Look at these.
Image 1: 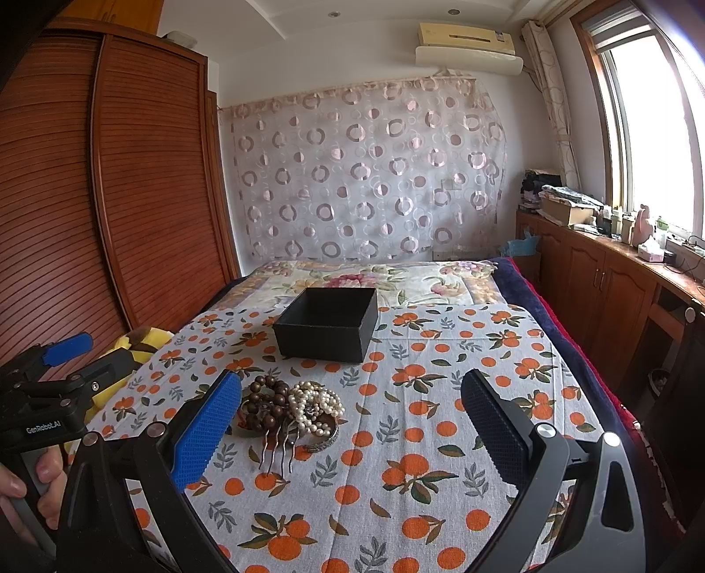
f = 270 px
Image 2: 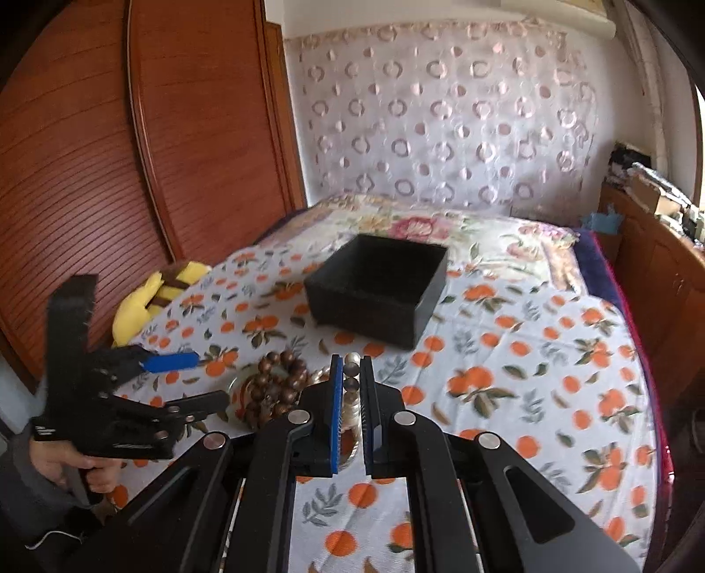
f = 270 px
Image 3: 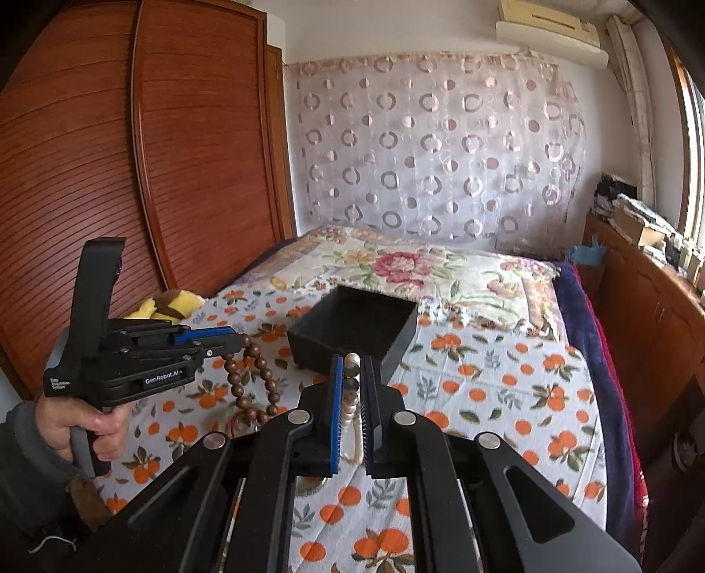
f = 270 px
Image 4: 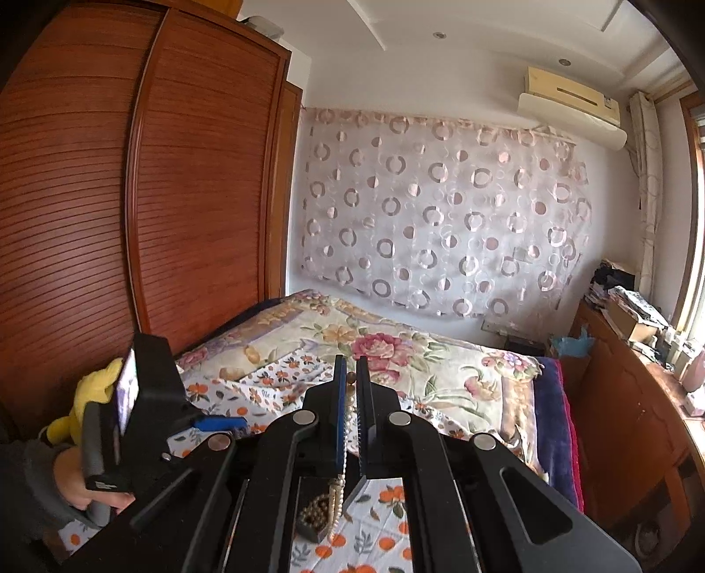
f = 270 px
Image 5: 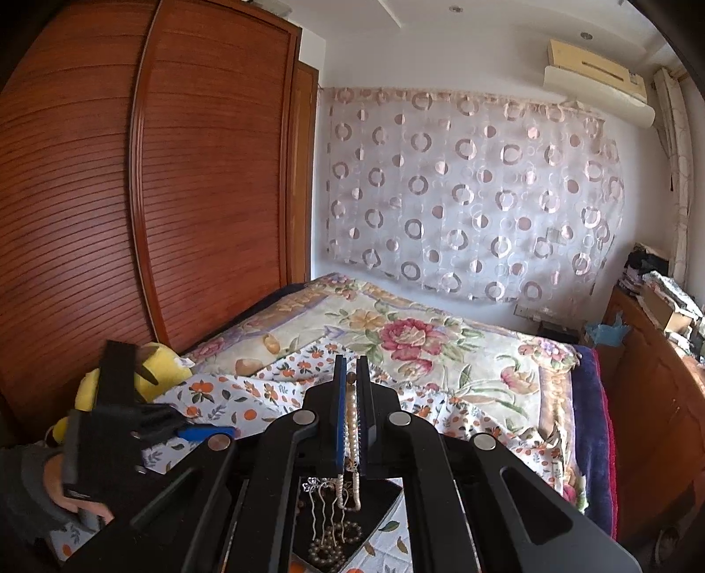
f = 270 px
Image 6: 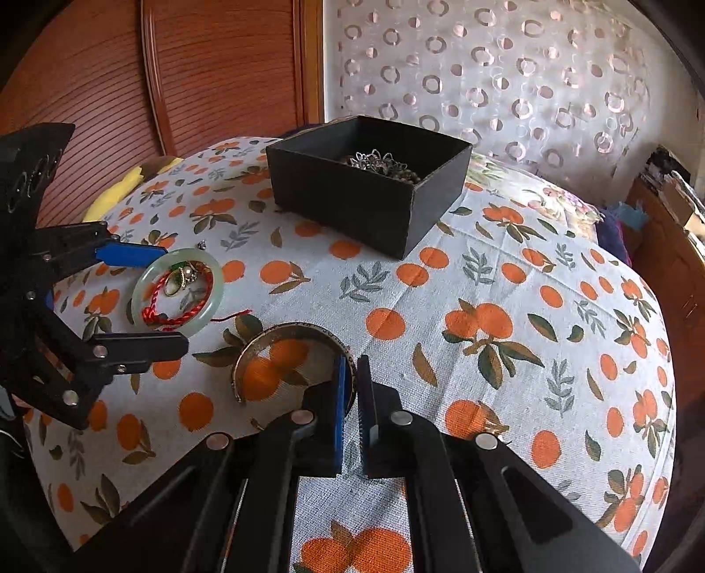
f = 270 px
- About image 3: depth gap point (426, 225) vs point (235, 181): 96.7 centimeters
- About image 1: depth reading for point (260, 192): 213.8 centimeters
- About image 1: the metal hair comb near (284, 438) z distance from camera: 25.1 centimeters
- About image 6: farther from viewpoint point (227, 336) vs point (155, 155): Point (155, 155)
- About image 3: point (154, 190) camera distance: 70.1 centimeters
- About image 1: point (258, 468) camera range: 21.7 centimeters
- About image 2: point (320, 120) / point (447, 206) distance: 125.6 centimeters
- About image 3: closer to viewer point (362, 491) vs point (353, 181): Point (362, 491)
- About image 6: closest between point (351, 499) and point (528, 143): Point (351, 499)
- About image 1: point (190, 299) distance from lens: 111.4 centimeters
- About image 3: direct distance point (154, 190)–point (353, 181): 164.6 centimeters
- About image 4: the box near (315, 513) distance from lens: 26.1 centimeters
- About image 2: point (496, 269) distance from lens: 82.3 centimeters
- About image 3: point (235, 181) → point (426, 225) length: 147.5 centimeters
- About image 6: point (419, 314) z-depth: 15.1 centimeters
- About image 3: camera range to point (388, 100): 162.3 centimeters
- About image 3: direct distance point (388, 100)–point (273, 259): 150.5 centimeters
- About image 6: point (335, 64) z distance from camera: 156.6 centimeters
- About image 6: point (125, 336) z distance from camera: 9.2 centimeters
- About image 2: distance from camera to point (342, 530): 13.5 centimeters
